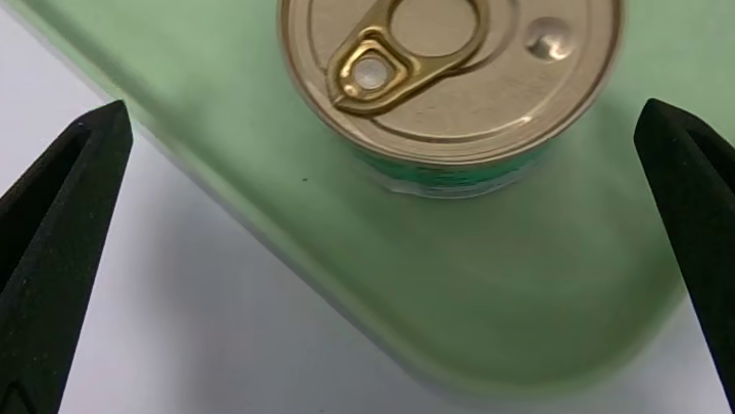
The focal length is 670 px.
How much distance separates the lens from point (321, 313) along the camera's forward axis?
0.15m

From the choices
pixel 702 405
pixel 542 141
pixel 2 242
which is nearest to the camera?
pixel 2 242

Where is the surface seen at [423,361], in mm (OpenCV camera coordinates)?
(12, 33, 149)

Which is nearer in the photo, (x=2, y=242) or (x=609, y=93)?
(x=2, y=242)

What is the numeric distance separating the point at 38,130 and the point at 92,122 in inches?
2.66

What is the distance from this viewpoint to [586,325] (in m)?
0.15

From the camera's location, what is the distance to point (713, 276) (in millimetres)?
105

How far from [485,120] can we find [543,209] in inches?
1.86

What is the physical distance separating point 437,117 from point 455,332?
0.06 metres

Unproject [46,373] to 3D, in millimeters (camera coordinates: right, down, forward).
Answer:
(-43, 22, 88)

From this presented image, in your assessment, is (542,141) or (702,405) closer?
(542,141)

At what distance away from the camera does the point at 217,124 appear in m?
0.16

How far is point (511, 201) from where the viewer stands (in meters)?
0.15

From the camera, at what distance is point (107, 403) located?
0.15 m

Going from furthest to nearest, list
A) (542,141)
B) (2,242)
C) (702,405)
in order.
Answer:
(702,405), (542,141), (2,242)

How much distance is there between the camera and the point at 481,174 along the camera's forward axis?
0.13 meters

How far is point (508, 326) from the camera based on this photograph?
0.15 metres

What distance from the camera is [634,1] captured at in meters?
0.17

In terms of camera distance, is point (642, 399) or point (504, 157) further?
point (642, 399)

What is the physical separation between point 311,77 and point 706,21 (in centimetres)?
10.5

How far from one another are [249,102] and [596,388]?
0.10 metres

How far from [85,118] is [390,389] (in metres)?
0.09

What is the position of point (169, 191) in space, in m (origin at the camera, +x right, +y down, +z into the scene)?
(-0.049, -0.004, 0.162)
